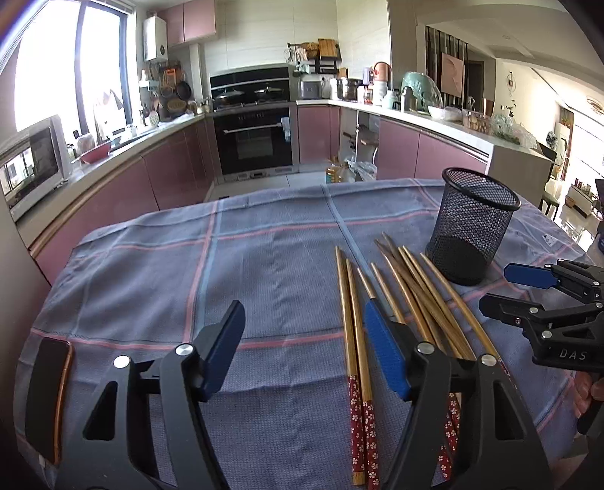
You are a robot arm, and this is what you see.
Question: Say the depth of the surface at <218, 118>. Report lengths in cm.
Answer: 191.1

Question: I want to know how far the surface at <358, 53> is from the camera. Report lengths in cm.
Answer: 168.3

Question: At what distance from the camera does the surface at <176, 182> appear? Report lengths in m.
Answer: 1.241

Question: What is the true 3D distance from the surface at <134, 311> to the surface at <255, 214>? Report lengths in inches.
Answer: 7.8

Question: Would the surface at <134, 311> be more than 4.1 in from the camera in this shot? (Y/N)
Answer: Y

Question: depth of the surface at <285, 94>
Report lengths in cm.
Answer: 213.5

